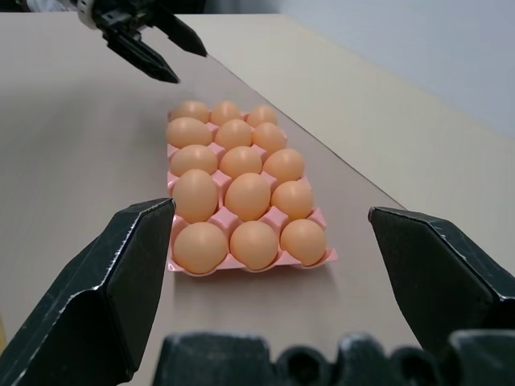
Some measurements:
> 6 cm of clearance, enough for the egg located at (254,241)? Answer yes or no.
yes
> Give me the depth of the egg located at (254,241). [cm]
23.8
